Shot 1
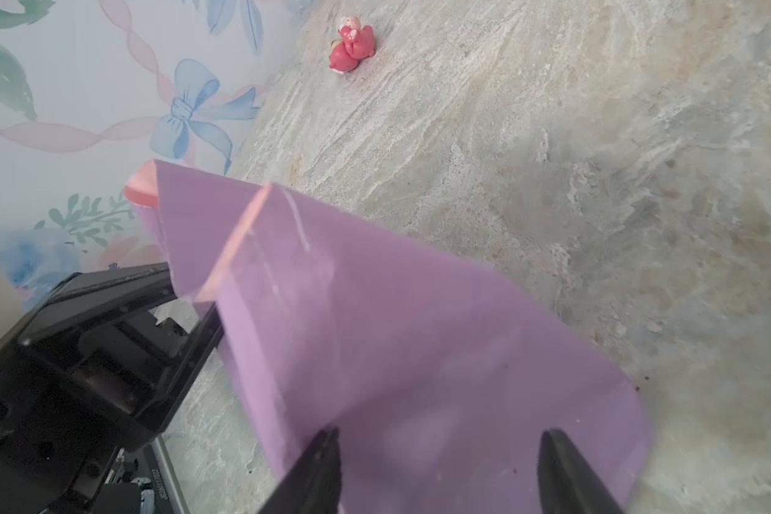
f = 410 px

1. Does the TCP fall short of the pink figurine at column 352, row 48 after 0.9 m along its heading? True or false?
false
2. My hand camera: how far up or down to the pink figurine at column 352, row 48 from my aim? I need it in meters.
up by 0.036 m
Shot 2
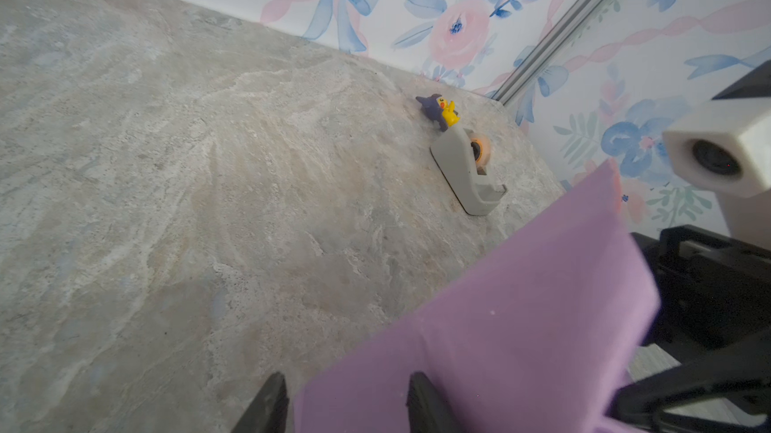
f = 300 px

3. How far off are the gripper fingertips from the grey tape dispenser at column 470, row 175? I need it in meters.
around 0.358 m
